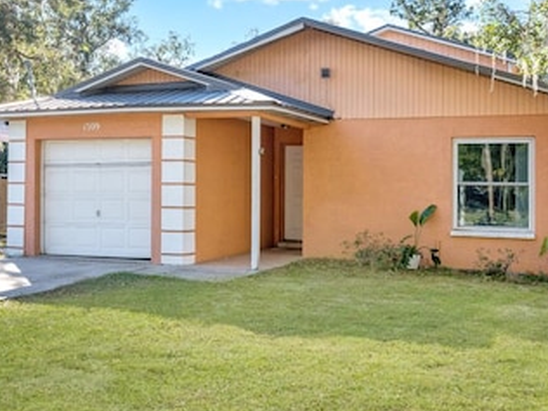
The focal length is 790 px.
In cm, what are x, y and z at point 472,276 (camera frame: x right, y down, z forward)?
(300, 110, 1251)

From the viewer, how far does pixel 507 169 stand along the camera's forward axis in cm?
1328

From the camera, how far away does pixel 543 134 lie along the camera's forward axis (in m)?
13.0

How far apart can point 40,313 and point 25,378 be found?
2705 mm

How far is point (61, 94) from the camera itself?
14406 mm

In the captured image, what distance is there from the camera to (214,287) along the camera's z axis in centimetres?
1031

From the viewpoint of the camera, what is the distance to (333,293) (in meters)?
10.0

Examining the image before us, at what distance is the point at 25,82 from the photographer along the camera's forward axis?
26526mm

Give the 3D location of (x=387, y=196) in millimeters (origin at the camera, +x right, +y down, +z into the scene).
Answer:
(1899, -141, 13741)

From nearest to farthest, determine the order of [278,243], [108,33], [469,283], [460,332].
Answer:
[460,332]
[469,283]
[278,243]
[108,33]

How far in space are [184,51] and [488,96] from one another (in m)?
32.1

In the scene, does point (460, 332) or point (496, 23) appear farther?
point (496, 23)

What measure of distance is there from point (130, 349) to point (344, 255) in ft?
25.8

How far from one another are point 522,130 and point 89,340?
8712 millimetres

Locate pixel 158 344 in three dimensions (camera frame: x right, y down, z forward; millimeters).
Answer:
(-992, 1195, 6684)

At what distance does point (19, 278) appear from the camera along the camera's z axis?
10.7 m

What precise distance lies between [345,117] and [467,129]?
6.63 feet

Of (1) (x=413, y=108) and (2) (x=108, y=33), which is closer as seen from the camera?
(1) (x=413, y=108)

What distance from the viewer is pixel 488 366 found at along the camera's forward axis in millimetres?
6274

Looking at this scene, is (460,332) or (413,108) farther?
(413,108)

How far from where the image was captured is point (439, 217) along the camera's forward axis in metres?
13.5

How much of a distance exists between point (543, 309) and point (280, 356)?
428cm

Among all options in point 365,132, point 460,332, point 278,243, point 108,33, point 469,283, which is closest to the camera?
point 460,332
